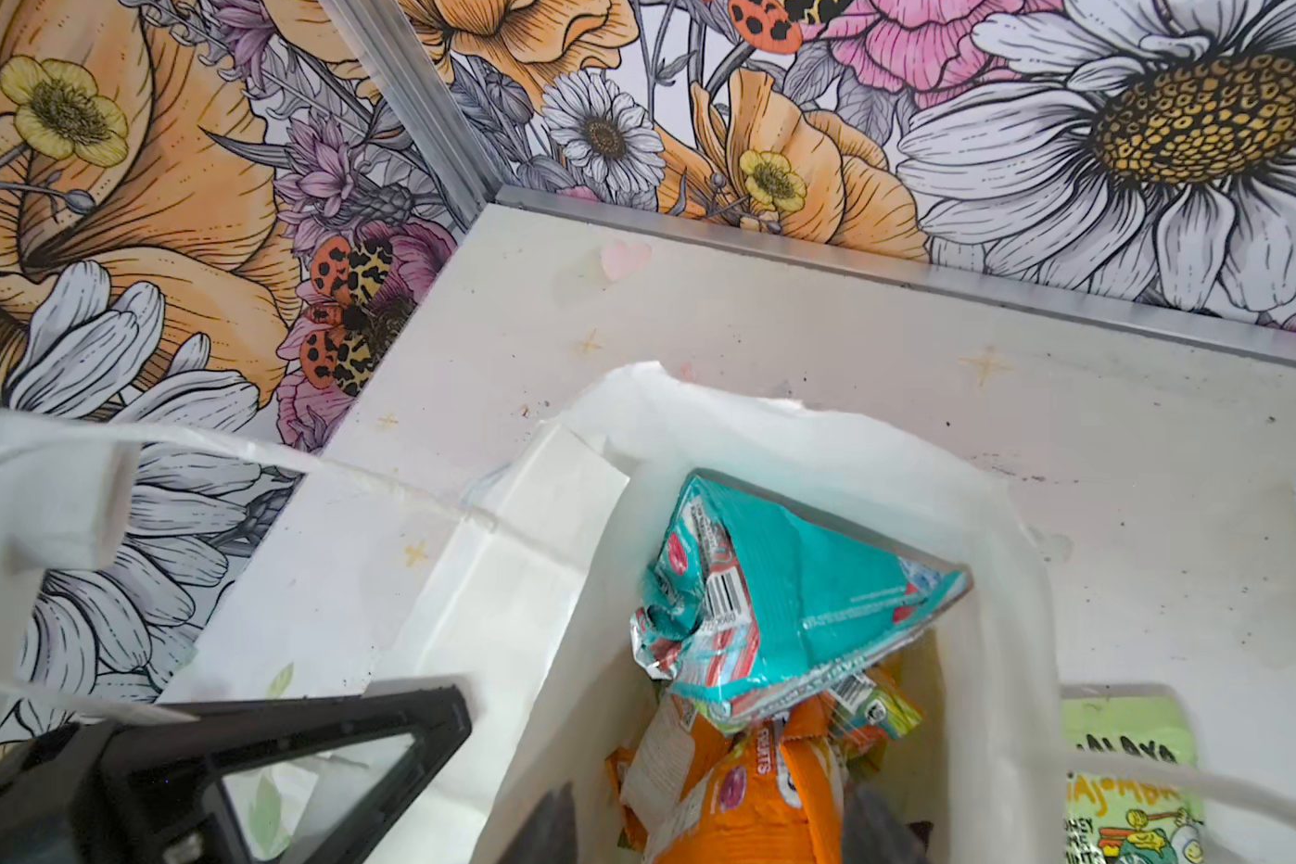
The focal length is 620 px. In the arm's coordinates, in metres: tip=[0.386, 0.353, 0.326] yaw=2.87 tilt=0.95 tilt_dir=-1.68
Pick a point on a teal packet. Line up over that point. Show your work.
Teal packet: at (783, 603)
Going straight down, the gripper lands at: (792, 812)
Error right in the image ≈ 0.006 m
Error up in the image ≈ 0.058 m
Image right, in the arm's axes = (cos(yaw), sin(yaw)) = (cos(2.87), sin(2.87)) = (-0.963, 0.268)
Image up, in the arm's axes = (-sin(yaw), cos(yaw)) = (-0.268, -0.963)
Move = error right · image right + error up · image up = 0.006 · (-0.963, 0.268) + 0.058 · (-0.268, -0.963) = (-0.021, -0.054) m
Goal = tip + move = (0.386, 0.353) + (-0.021, -0.054) = (0.365, 0.299) m
Distance to move = √((-0.021)² + (-0.054)²) = 0.058 m
Lined up to begin with (within 0.02 m)? 0.058 ≥ 0.02, so no
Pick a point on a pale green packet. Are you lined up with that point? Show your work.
Pale green packet: at (1136, 857)
Going straight down, the gripper lands at: (792, 812)
Error right in the image ≈ 0.154 m
Error up in the image ≈ -0.021 m
Image right, in the arm's axes = (cos(yaw), sin(yaw)) = (cos(2.87), sin(2.87)) = (-0.963, 0.268)
Image up, in the arm's axes = (-sin(yaw), cos(yaw)) = (-0.268, -0.963)
Move = error right · image right + error up · image up = 0.154 · (-0.963, 0.268) + (-0.021) · (-0.268, -0.963) = (-0.143, 0.061) m
Goal = tip + move = (0.386, 0.353) + (-0.143, 0.061) = (0.243, 0.414) m
Distance to move = √((-0.143)² + 0.061²) = 0.155 m
Lined up (within 0.02 m)? 0.155 ≥ 0.02, so no
